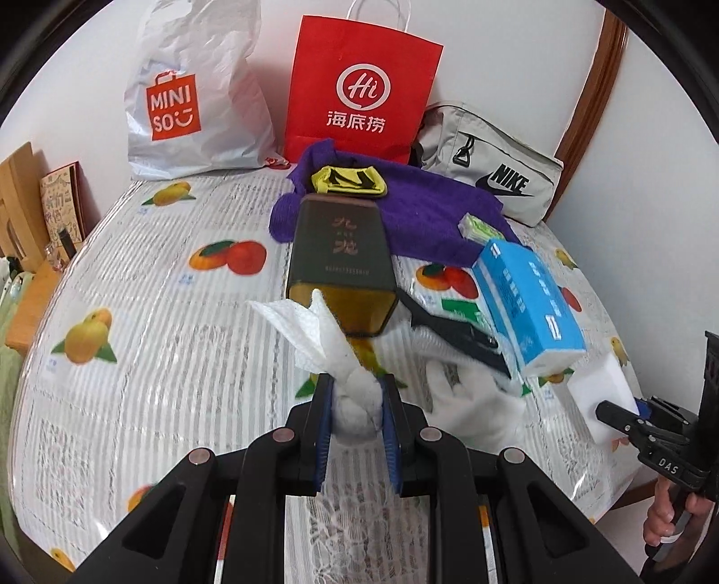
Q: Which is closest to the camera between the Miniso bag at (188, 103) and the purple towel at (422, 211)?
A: Miniso bag
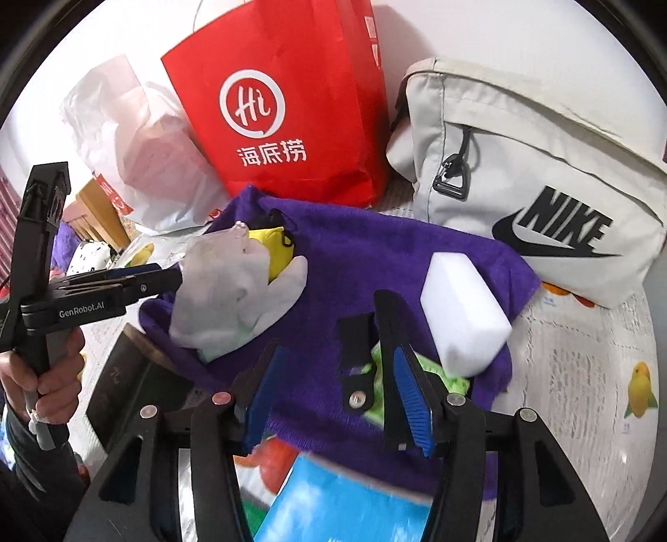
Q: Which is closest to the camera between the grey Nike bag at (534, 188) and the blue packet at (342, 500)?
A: blue packet
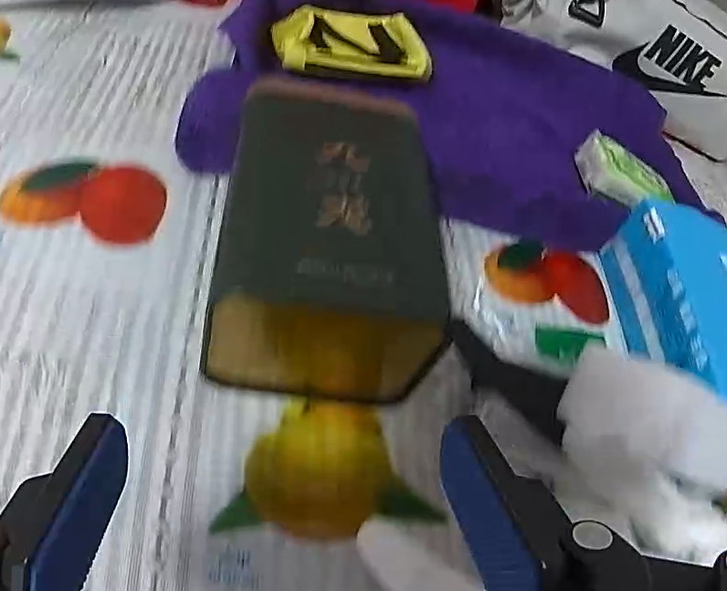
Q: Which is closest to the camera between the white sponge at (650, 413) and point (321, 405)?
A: white sponge at (650, 413)
